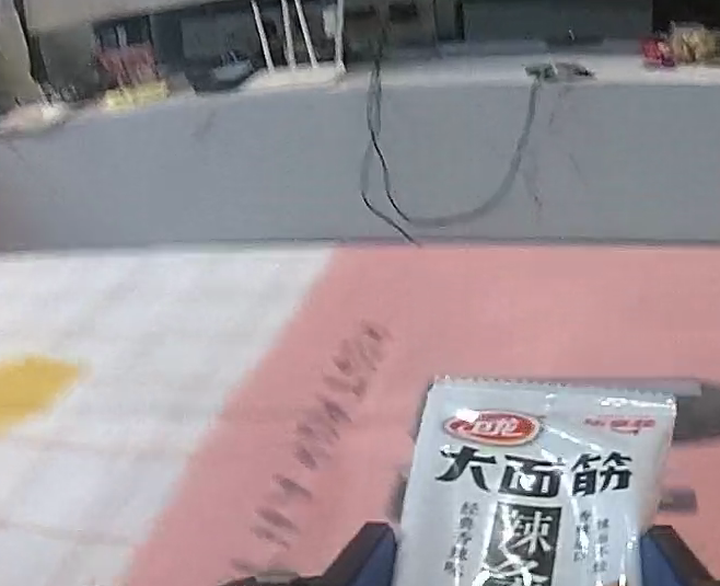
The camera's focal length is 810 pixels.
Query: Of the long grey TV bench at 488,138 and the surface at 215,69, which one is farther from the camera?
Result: the surface at 215,69
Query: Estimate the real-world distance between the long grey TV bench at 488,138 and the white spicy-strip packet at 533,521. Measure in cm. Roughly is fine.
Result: 130 cm
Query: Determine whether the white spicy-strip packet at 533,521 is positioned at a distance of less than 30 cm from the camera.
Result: yes
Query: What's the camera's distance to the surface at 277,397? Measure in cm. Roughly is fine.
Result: 32 cm
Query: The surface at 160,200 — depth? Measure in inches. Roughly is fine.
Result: 64 in
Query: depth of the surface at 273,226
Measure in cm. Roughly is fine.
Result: 158 cm
